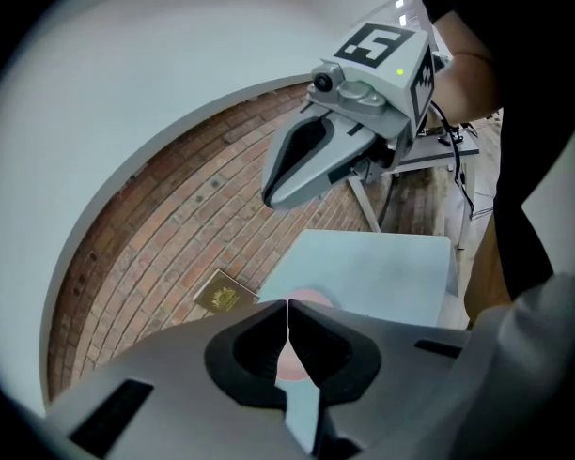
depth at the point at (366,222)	117.7 centimeters
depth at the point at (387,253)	37.2 centimeters
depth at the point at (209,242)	53.0 centimeters
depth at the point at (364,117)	8.5 centimeters
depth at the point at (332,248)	54.2 centimeters
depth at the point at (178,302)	45.6 centimeters
